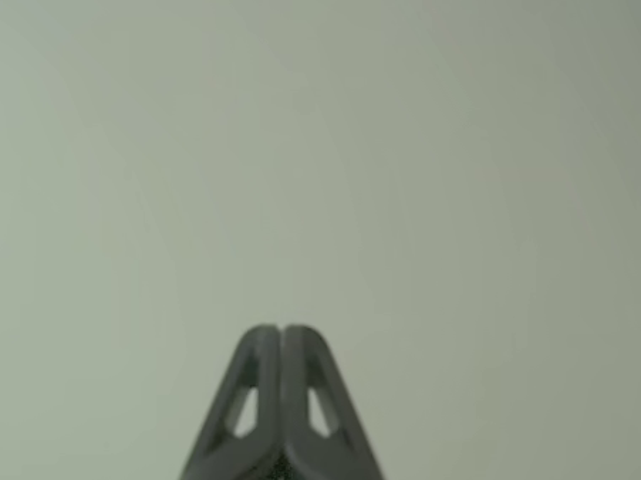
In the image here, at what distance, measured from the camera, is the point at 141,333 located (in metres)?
0.698

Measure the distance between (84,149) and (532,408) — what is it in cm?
53.0

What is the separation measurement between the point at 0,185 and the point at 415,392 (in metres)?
0.459

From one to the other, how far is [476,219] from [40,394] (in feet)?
1.569

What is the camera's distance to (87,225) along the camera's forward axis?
65.4cm

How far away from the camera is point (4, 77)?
1.984 ft

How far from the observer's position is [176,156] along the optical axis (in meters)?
0.638

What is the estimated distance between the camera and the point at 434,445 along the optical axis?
2.528 ft

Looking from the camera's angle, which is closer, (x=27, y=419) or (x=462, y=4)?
(x=462, y=4)

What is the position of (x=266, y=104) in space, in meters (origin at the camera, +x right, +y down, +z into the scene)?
(-0.048, -0.116, 0.628)

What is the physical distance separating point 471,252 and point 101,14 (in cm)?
39.3

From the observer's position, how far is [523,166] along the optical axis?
66.3 cm

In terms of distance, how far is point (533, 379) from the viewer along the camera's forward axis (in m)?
0.747

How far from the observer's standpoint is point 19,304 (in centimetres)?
67.8

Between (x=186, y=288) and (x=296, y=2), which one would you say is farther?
(x=186, y=288)

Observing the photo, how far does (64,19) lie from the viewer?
0.592 m

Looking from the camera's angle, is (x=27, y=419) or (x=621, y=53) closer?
(x=621, y=53)

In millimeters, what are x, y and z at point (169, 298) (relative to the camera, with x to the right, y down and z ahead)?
(-149, 60, 686)

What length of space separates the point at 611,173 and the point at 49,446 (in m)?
0.637

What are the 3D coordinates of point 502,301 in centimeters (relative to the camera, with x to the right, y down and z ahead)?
(18.1, 6.4, 71.1)

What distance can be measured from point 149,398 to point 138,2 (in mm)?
387
